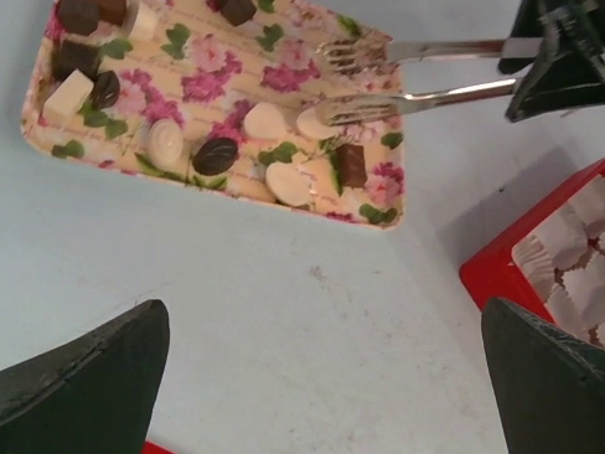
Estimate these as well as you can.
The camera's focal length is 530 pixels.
### Does the end effector have to travel left to line up with the chocolate?
Yes

### Is the tray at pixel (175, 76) right of the gripper or left of it?
That's left.

### How far away along the pointing direction is the chocolate from the gripper fingertips? (Unit: centimeters)
Close to 23 cm.

### Tell me the along-axis distance from the gripper's tips to the tray. (Unit: centimeters)
29 cm from the fingertips.

